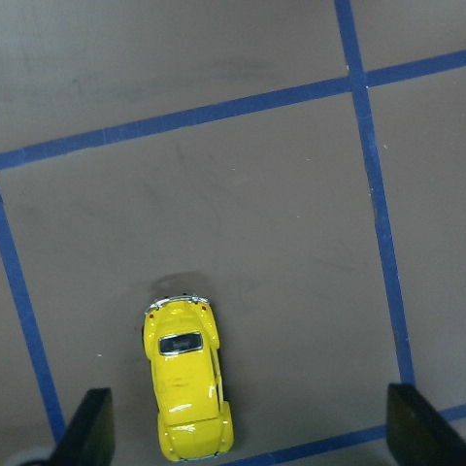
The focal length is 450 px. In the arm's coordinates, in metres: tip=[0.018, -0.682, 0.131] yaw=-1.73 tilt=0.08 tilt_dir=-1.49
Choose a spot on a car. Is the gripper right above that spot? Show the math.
Car: at (180, 332)
Where the gripper would land: (216, 301)
Offset right in the picture ≈ -0.025 m
Offset up in the picture ≈ -0.011 m
Picture right, in the arm's axes = (cos(yaw), sin(yaw)) = (cos(-1.73), sin(-1.73)) = (-0.159, -0.987)
Picture up, in the arm's axes = (-sin(yaw), cos(yaw)) = (0.987, -0.159)
Move = offset right * picture right + offset up * picture up = -0.025 * (-0.159, -0.987) + (-0.011) * (0.987, -0.159) = (-0.007, 0.026) m
Goal = tip + move = (0.018, -0.682) + (-0.007, 0.026) = (0.011, -0.656) m
Distance to move = sqrt((-0.007)^2 + 0.026^2) = 0.027 m
Lined up (within 0.02 m)? 0.027 >= 0.02, so no
